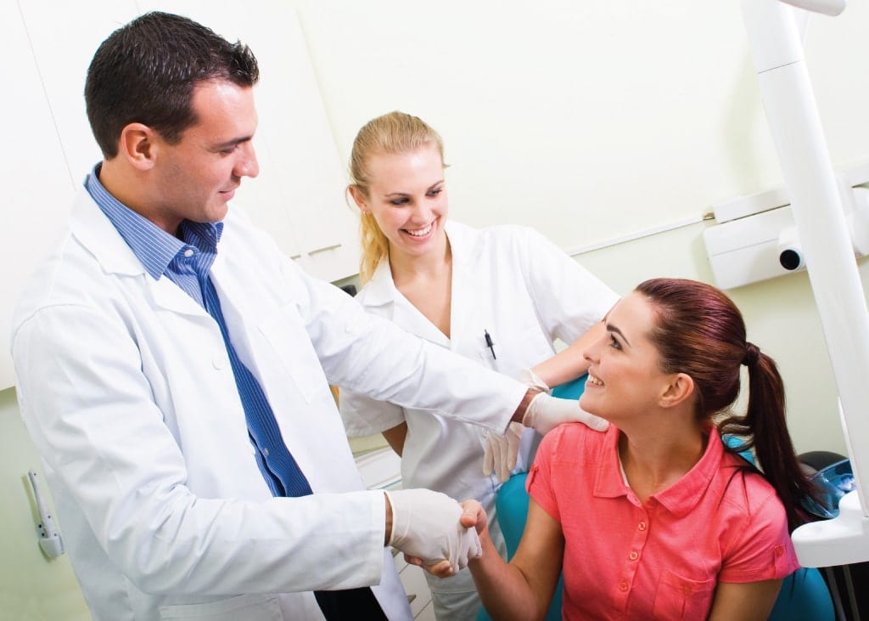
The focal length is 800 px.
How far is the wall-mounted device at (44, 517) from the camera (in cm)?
163.4
